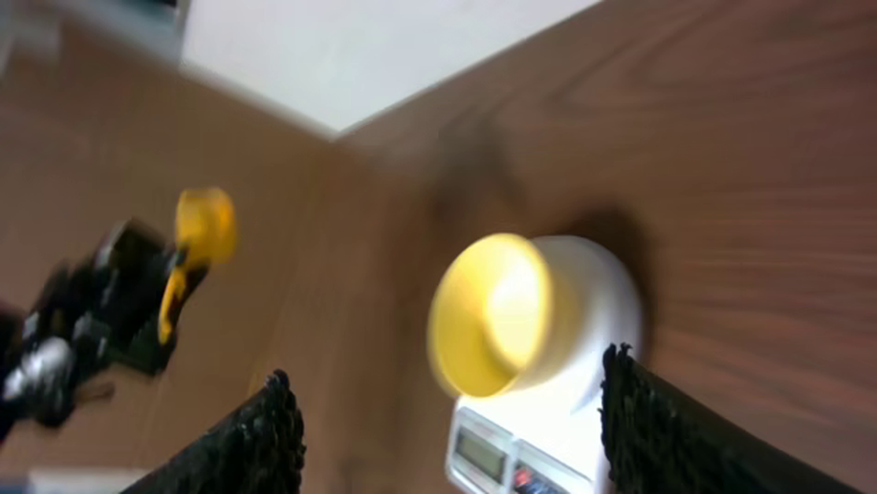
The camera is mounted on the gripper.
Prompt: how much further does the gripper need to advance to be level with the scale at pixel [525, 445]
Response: 168 mm

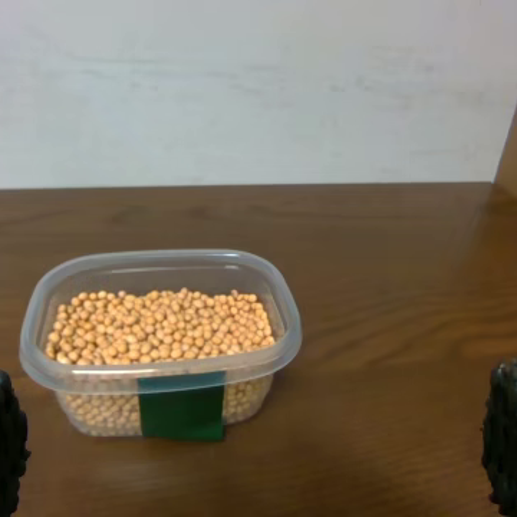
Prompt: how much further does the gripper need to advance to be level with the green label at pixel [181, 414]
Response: 129 mm

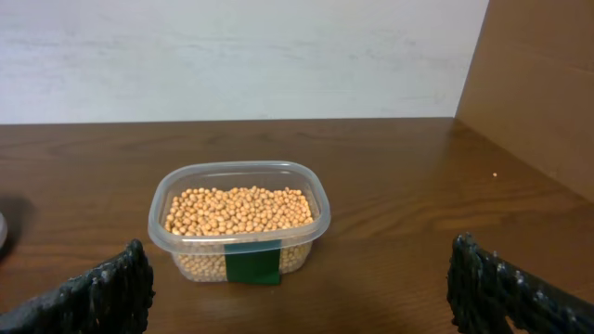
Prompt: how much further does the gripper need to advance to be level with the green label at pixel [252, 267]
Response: 129 mm

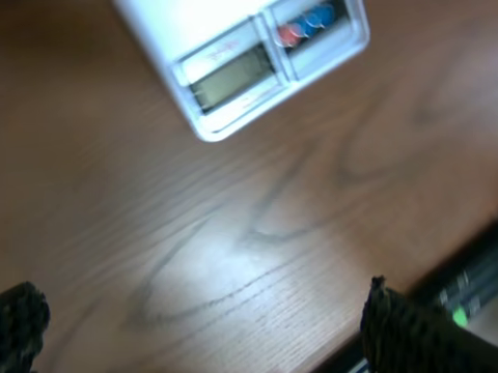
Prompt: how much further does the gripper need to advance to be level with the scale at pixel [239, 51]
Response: 175 mm

